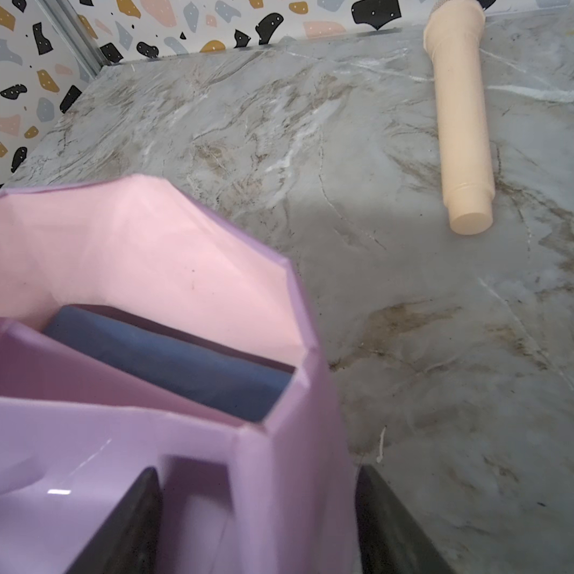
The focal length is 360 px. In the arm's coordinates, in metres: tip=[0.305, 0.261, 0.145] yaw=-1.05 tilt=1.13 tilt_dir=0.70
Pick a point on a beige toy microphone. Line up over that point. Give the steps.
Beige toy microphone: at (455, 25)
Spot straight below the gripper: (341, 523)
Error right in the image: about 0.151 m
Error up in the image: about 0.327 m
Image right, in the arm's axes = (cos(yaw), sin(yaw)) = (cos(-1.05), sin(-1.05)) = (0.498, -0.867)
Image up, in the arm's axes = (-sin(yaw), cos(yaw)) = (0.867, 0.498)
Move = error right * image right + error up * image up = 0.151 * (0.498, -0.867) + 0.327 * (0.867, 0.498) = (0.359, 0.032) m
New position = tip + move = (0.305, 0.261) + (0.359, 0.032) = (0.664, 0.293) m
Length of the move = sqrt(0.359^2 + 0.032^2) = 0.360 m
Lined up before the move (within 0.02 m)? 0.360 >= 0.02, so no
